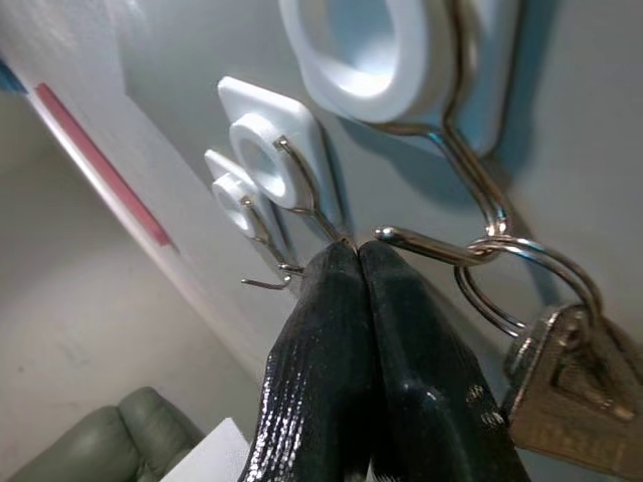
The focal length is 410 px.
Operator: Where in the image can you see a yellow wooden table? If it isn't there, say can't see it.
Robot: can't see it
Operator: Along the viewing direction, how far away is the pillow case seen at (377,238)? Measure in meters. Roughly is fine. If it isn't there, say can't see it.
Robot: can't see it
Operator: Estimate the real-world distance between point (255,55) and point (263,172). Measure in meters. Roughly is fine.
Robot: 0.04
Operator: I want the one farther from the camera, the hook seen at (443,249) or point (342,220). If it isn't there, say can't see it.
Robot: point (342,220)
